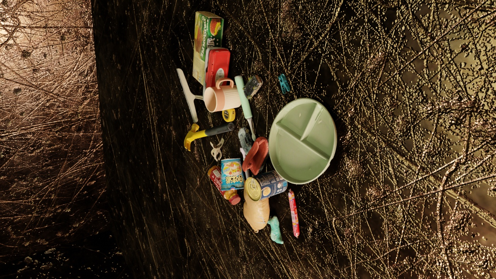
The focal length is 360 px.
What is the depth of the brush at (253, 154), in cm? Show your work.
Opposite edges: (262, 136), (245, 171)
Real size parallel to the image plane ≈ 12.5 cm
Apparent size = √((262 − 245)² + (171 − 136)²) = 39 px
Depth = focal length × real size ÷ apparent size = 360 × 12.5 ÷ 39 = 115.4 cm
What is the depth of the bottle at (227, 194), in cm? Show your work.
Opposite edges: (210, 167), (237, 203)
Real size parallel to the image plane ≈ 17.2 cm
Apparent size = √((237 − 210)² + (203 − 167)²) = 45 px
Depth = focal length × real size ÷ apparent size = 360 × 17.2 ÷ 45 = 137.6 cm
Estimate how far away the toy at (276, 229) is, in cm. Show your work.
Opposite edges: (274, 215), (280, 244)
Real size parallel to the image plane ≈ 9.6 cm
Apparent size = √((280 − 274)² + (244 − 215)²) = 30 px
Depth = focal length × real size ÷ apparent size = 360 × 9.6 ÷ 30 = 115.2 cm
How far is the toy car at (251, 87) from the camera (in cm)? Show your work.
Opposite edges: (259, 77), (245, 95)
Real size parallel to the image plane ≈ 7.5 cm
Apparent size = √((259 − 245)² + (95 − 77)²) = 23 px
Depth = focal length × real size ÷ apparent size = 360 × 7.5 ÷ 23 = 117.4 cm
